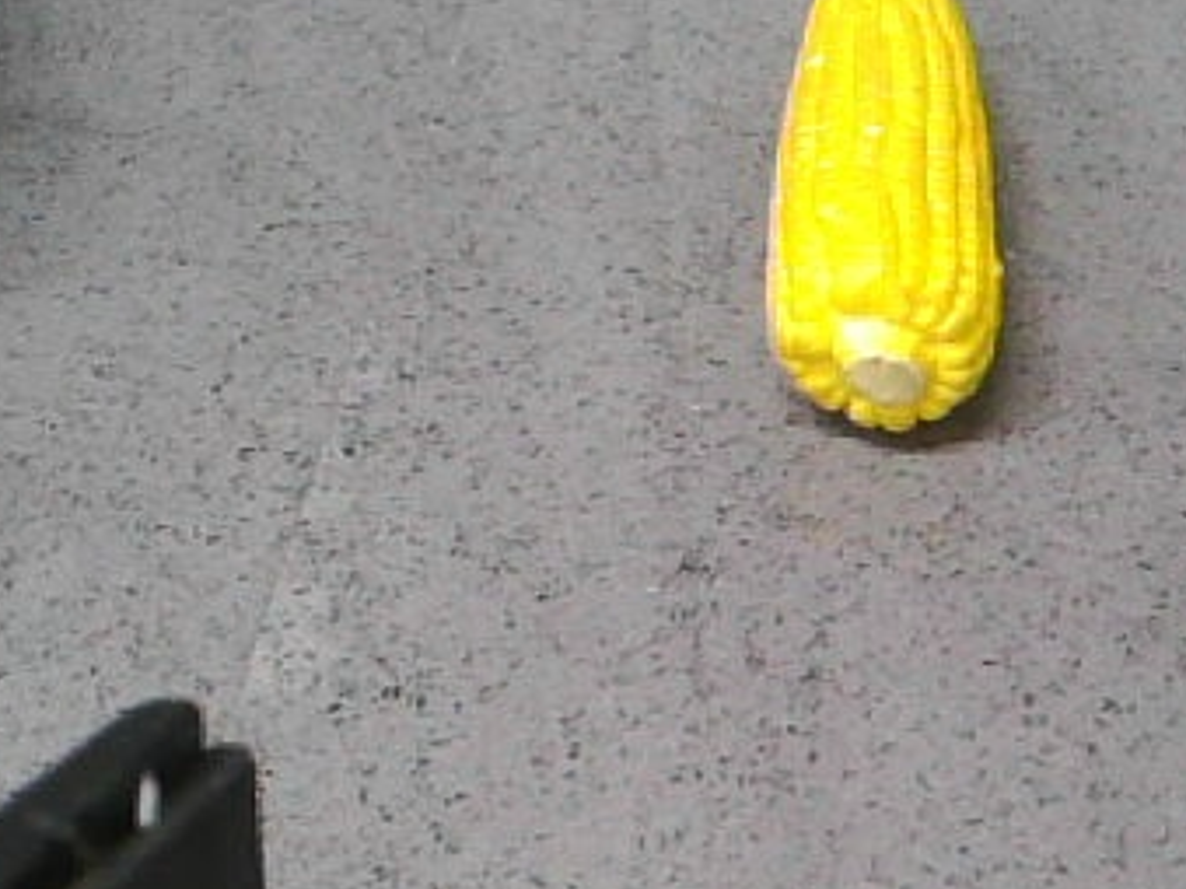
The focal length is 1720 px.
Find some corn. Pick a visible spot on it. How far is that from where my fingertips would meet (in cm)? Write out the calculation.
Where the fingertips would meet: pixel (820, 810), depth ~ 11.7 cm
Corn: pixel (883, 281), depth ~ 35.3 cm
Ahead = object depth - fingertip depth = 35.3 - 11.7 = 23.6 cm
Right of the fingertips ~ 1.9 cm
Down from the fingertips ~ -4.3 cm
Total distance = sqrt(ahead**2 + right**2 + down**2) = sqrt(23.6**2 + 1.9**2 + (-4.3)**2) = 24.1 cm
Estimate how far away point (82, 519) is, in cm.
36.3
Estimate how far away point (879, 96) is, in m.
0.40
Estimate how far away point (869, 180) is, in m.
0.37
